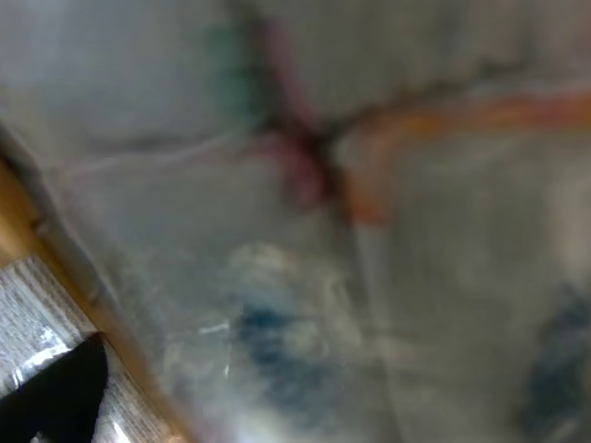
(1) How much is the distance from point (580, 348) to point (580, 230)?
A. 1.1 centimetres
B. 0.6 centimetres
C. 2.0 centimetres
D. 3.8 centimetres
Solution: D
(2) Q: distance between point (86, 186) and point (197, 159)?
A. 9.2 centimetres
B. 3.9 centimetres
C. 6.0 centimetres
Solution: B
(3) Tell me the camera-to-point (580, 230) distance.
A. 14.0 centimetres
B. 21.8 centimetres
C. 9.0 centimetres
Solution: C
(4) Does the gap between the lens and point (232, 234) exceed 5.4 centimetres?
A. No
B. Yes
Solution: B
